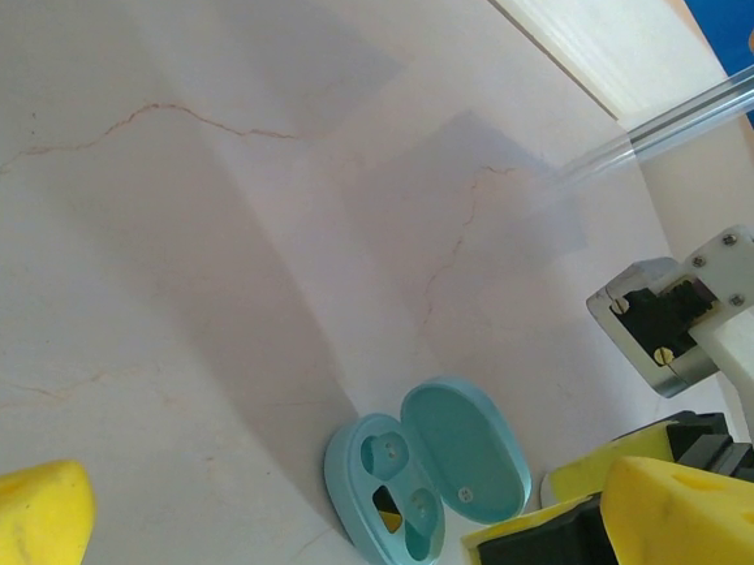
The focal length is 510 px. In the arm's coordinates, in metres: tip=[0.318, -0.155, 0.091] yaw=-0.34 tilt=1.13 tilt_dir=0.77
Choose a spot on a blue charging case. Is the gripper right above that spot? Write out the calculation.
Blue charging case: at (451, 452)
Going straight down, the gripper lands at: (161, 516)
Offset right in the picture ≈ 0.098 m
Offset up in the picture ≈ 0.026 m
Picture right, in the arm's axes = (cos(yaw), sin(yaw)) = (cos(-0.34), sin(-0.34)) = (0.943, -0.333)
Picture up, in the arm's axes = (-sin(yaw), cos(yaw)) = (0.333, 0.943)
Move = offset right × picture right + offset up × picture up = 0.098 × (0.943, -0.333) + 0.026 × (0.333, 0.943) = (0.101, -0.008) m
Target = tip + move = (0.318, -0.155) + (0.101, -0.008) = (0.419, -0.163) m
Distance to move = √(0.101² + (-0.008)²) = 0.101 m
Lined up (within 0.02 m)? 0.101 ≥ 0.02, so no
